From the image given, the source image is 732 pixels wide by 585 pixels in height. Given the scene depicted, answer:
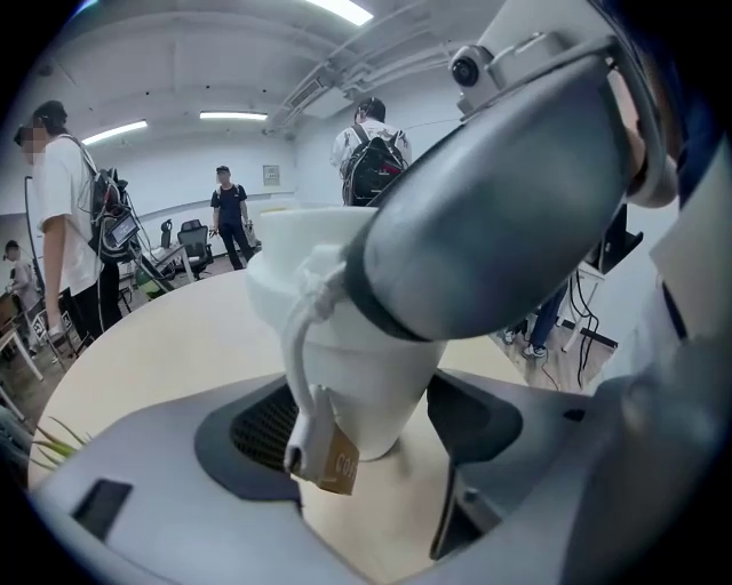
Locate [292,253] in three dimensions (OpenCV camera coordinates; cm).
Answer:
(-1.8, -0.9, 4.1)

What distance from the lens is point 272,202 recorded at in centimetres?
390.8

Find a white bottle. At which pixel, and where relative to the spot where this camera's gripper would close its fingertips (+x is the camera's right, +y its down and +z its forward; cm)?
(342,342), offset (-1.4, -4.0, -6.7)

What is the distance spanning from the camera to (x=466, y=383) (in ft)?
0.197

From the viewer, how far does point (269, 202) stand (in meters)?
3.853

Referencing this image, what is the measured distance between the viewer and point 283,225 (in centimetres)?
4.0

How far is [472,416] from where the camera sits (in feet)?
0.155

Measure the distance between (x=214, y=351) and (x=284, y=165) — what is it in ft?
17.123

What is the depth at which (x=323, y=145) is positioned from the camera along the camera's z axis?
3.076 metres

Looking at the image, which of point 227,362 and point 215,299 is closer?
point 227,362

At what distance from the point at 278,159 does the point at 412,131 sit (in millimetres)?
3552

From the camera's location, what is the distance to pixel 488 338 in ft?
0.816

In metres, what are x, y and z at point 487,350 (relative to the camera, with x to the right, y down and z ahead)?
(0.191, 0.096, 0.227)

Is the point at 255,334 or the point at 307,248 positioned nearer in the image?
the point at 307,248

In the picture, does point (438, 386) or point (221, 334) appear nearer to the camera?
point (438, 386)

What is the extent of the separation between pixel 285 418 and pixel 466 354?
0.816ft

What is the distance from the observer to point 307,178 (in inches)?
149.09

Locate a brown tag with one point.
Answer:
(325, 464)

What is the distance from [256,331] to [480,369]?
37.0 cm
